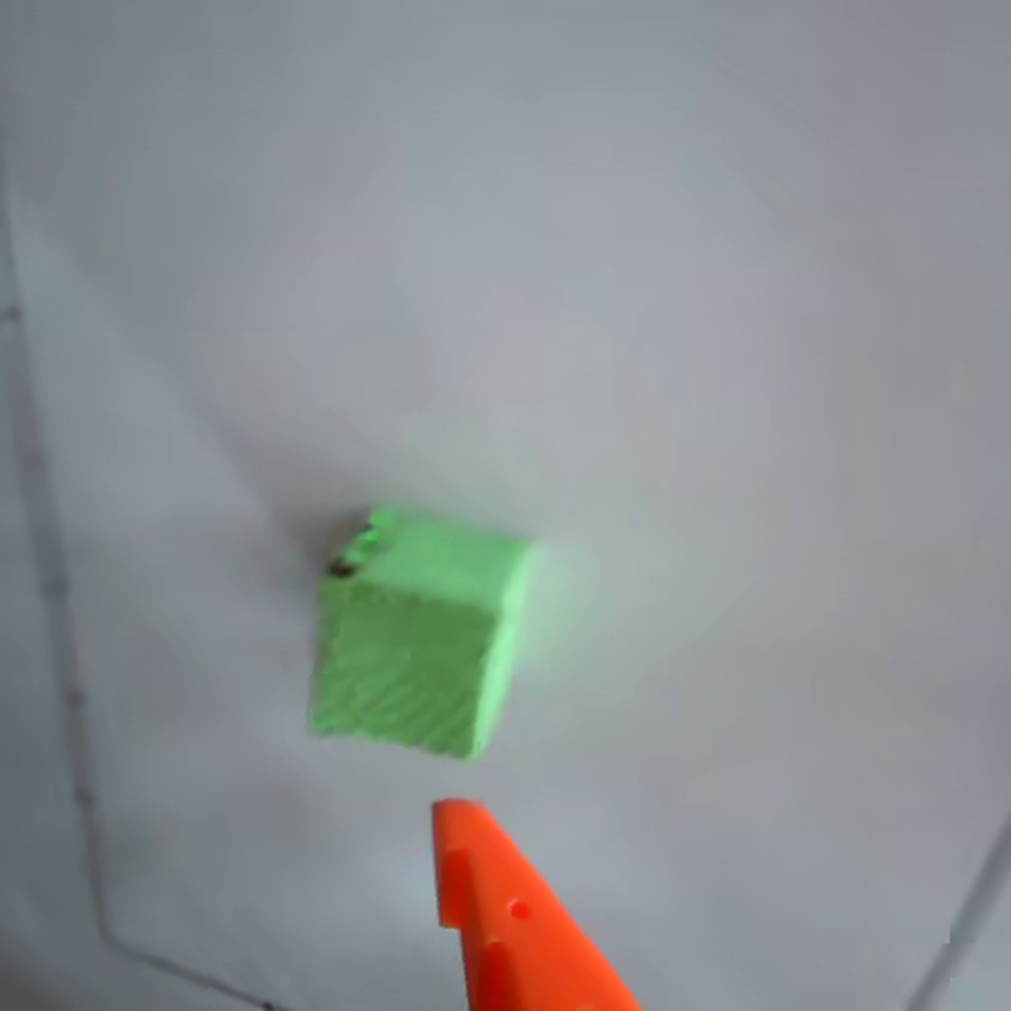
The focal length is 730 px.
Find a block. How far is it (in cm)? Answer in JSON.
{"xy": [424, 635], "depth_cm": 11.5}
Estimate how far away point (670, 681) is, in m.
0.137
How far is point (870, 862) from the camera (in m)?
0.136
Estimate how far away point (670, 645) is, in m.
0.134
